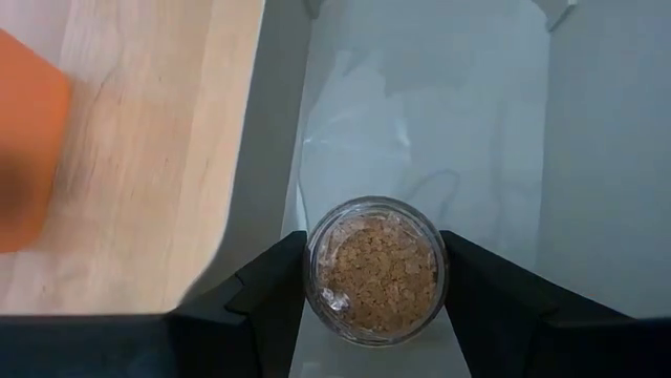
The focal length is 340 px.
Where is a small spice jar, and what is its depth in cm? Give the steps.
Location: (375, 255)
Edges: (375, 196), (375, 345)
Size in the image = 345 - 196 = 149 px
Physical size ~ 3.6 cm
Depth = focal length * physical size / size in the image = 340 * 3.6 / 149 = 8.2 cm
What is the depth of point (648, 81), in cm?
10.7
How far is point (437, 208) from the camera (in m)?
0.166
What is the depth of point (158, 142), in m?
0.190
